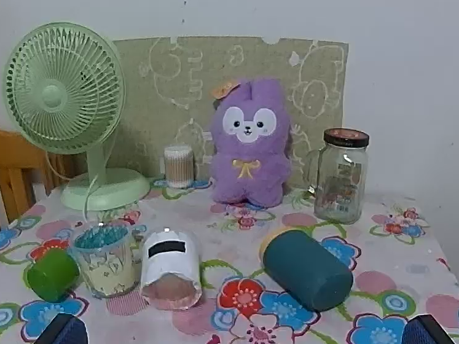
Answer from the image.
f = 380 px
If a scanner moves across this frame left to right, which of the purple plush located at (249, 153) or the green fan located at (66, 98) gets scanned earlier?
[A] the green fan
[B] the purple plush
[A]
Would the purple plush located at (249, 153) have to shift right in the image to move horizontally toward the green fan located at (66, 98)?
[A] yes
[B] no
[B]
